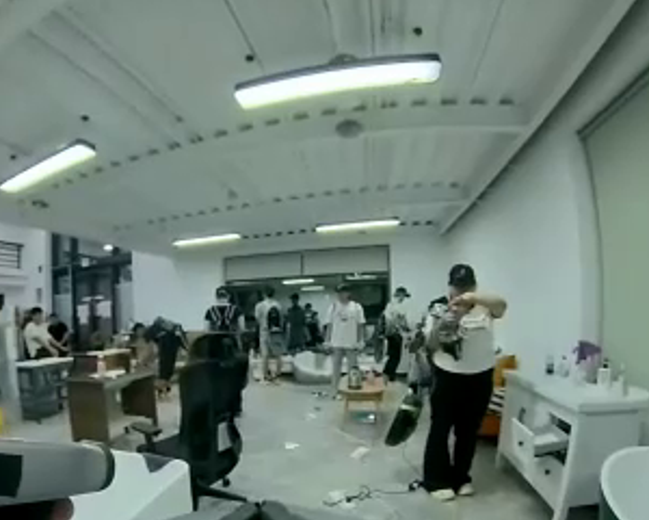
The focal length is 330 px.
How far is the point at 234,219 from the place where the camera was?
4692 millimetres

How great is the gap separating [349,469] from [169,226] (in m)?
3.943

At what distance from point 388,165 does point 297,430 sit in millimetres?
3089

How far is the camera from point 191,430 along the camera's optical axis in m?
1.383

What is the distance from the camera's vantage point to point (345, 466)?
2.185 metres

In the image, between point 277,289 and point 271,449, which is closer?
point 271,449

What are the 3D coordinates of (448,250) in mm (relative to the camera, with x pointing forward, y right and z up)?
(5128, 1923, 193)

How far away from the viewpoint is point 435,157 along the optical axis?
11.989 feet

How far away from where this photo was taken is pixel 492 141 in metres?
3.244

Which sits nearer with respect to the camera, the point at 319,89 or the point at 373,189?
the point at 319,89

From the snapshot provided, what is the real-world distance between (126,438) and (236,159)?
9.744 ft

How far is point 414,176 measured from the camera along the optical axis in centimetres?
422.4

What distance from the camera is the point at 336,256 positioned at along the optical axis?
4957 millimetres

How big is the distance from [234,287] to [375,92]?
3291 millimetres

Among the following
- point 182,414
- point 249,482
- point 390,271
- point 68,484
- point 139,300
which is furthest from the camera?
point 390,271

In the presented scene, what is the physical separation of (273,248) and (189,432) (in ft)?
11.953

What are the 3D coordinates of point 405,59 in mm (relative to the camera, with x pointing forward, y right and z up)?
(1736, 452, 1085)

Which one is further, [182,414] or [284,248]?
[284,248]

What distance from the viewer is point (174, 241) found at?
4384mm

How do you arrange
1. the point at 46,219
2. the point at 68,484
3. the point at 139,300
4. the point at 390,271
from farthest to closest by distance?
the point at 390,271, the point at 139,300, the point at 46,219, the point at 68,484

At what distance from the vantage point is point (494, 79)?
2.295 metres

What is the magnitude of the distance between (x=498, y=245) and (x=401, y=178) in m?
1.428

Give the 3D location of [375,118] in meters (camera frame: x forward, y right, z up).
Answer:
(2.698, 0.423, 1.150)
